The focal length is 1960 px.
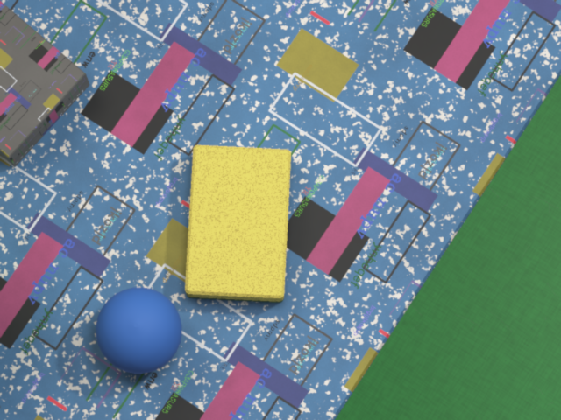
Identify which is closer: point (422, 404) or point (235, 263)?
point (235, 263)

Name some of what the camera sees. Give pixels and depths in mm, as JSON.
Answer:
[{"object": "ball", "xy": [138, 330], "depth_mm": 1401}]

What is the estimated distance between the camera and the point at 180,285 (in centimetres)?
147.1

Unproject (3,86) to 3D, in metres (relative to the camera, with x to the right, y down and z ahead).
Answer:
(-0.206, -0.093, 1.460)

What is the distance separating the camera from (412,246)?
1.477 meters

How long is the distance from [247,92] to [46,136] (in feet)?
0.516

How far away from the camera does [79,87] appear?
4.846ft

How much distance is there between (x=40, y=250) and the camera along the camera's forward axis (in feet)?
4.838

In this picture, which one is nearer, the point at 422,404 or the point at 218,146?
the point at 218,146

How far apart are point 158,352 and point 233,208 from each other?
124 mm

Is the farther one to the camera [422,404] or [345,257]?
[422,404]

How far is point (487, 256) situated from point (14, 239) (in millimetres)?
886

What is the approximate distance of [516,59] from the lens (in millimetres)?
1503

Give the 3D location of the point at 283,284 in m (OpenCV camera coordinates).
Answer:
(0.002, 0.055, 1.444)

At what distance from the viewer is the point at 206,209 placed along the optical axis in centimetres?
145.3

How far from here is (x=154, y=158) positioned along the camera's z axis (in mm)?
1488

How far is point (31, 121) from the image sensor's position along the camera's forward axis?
1.456 meters

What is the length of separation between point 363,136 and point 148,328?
0.755 feet
